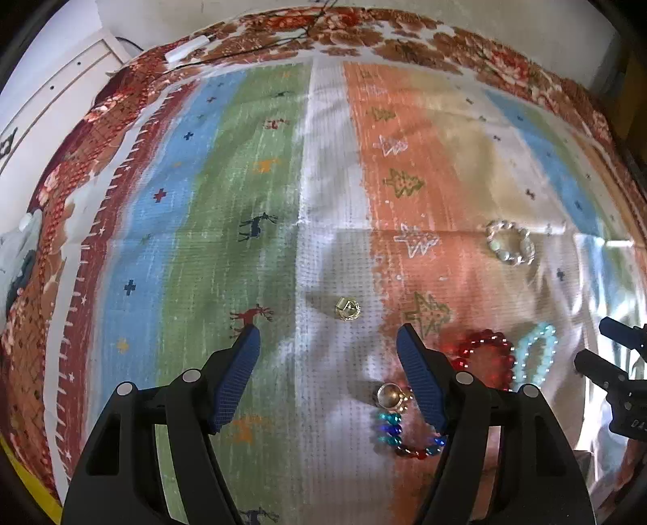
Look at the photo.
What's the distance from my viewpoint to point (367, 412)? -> Measured from the camera, point (367, 412) is 15 cm away.
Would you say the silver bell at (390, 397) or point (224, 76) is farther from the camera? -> For the silver bell at (390, 397) versus point (224, 76), the deeper object is point (224, 76).
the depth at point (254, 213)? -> Point (254, 213) lies at roughly 22 cm from the camera.
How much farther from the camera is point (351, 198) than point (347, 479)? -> With point (347, 479) set to zero depth, point (351, 198) sits at 10 cm.
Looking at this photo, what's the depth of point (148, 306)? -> From where the picture was taken, point (148, 306) is about 18 cm away.
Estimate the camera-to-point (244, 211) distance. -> The distance from the camera to point (244, 211) is 22 cm.
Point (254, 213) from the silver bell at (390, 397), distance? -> The actual distance between point (254, 213) and the silver bell at (390, 397) is close to 19 cm.
